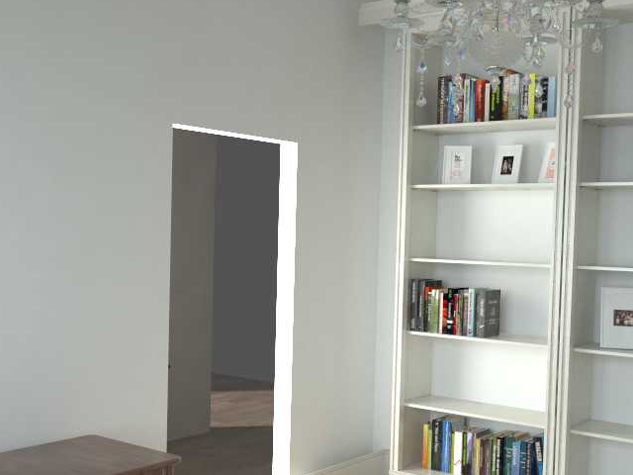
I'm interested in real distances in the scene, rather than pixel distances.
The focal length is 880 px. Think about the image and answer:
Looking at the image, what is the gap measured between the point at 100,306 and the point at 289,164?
4.84 feet

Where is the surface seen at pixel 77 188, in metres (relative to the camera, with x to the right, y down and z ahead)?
(-0.99, -0.20, 3.65)

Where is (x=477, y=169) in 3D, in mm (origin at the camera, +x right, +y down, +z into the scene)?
(918, -386, 5011)

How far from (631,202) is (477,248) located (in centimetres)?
91

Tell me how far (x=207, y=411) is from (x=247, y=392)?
170 centimetres

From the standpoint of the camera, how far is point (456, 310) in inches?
187

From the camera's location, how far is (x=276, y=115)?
463 cm

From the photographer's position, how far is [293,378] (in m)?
4.78

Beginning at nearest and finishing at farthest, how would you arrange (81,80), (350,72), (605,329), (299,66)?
(81,80) → (605,329) → (299,66) → (350,72)

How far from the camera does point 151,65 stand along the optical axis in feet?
13.0

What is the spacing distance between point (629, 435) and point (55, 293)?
2749 mm

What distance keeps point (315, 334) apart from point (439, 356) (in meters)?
0.78

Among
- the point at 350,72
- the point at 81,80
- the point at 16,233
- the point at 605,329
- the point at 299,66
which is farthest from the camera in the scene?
the point at 350,72

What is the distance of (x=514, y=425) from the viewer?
4840 mm

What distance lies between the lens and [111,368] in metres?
3.80

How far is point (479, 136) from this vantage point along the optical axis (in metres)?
5.01

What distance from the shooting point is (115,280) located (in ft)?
12.5

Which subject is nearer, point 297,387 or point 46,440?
point 46,440

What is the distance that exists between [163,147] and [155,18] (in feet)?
1.88

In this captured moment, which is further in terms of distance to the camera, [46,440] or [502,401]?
[502,401]

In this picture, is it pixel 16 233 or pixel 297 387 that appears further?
pixel 297 387

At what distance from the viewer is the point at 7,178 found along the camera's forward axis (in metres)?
3.40

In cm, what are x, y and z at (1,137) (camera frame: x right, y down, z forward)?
(-120, -38, 338)
